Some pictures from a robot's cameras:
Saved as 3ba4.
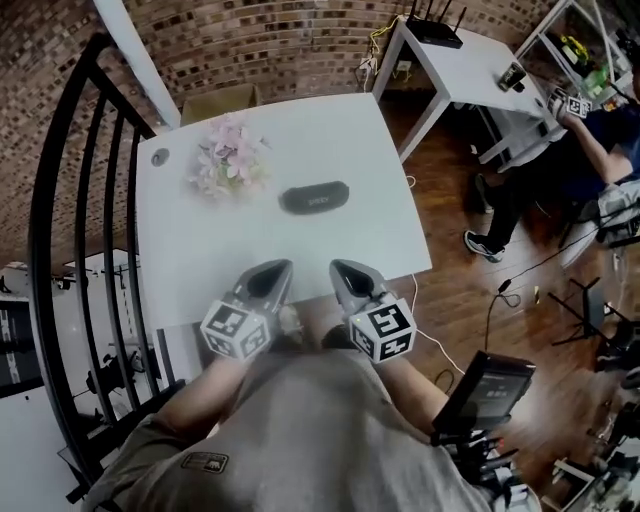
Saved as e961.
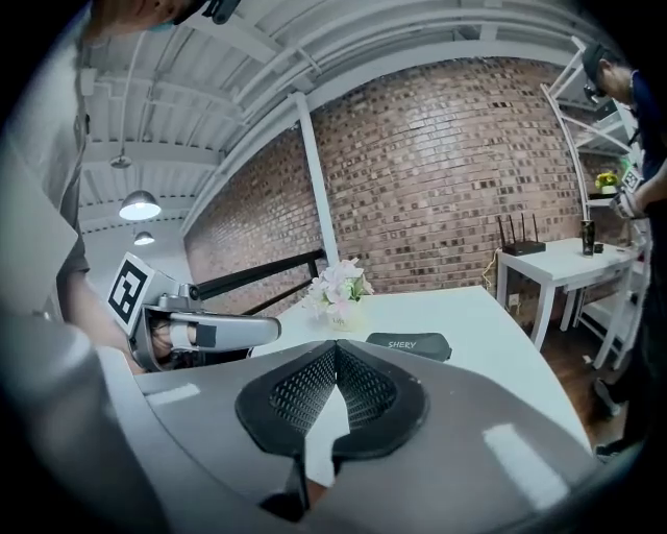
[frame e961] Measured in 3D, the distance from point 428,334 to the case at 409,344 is 4.8 cm.
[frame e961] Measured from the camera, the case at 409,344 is 24.4 cm away.
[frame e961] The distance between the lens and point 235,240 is 223.7 cm.
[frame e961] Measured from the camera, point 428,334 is 25.5 cm away.
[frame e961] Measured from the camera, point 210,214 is 261.7 cm away.
